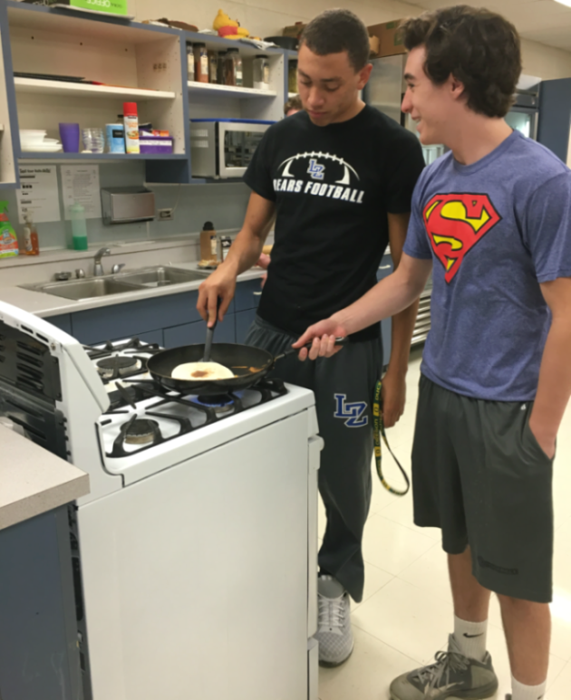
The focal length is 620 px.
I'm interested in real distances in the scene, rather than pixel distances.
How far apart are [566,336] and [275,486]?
0.67 m

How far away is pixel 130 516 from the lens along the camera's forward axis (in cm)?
108

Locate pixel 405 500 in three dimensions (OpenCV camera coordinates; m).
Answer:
(0.52, 0.65, 2.67)

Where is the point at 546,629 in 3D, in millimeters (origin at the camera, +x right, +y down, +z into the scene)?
(589, 633, 1400)

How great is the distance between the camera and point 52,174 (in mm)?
3172

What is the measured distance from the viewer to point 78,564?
1024 millimetres

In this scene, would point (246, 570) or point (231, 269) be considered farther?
point (231, 269)

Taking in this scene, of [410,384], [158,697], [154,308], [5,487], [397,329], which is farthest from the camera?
[410,384]

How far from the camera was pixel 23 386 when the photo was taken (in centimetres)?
112

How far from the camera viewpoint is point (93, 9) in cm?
267

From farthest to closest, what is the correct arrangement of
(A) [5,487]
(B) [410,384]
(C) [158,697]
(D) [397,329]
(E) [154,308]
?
(B) [410,384]
(E) [154,308]
(D) [397,329]
(C) [158,697]
(A) [5,487]

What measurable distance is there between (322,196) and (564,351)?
77 centimetres

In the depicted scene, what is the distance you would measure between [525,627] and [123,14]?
2839mm

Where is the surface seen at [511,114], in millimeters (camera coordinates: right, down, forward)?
(2109, -2197, 5777)

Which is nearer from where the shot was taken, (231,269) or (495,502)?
(495,502)

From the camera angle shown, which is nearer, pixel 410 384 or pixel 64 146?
pixel 64 146

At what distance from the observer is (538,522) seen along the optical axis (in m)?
1.32

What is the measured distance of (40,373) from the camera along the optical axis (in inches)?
41.4

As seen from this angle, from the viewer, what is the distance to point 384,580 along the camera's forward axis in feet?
7.12

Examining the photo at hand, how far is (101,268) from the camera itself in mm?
3236

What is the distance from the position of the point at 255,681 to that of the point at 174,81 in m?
2.82

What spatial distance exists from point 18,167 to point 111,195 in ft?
2.12

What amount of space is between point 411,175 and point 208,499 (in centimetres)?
97
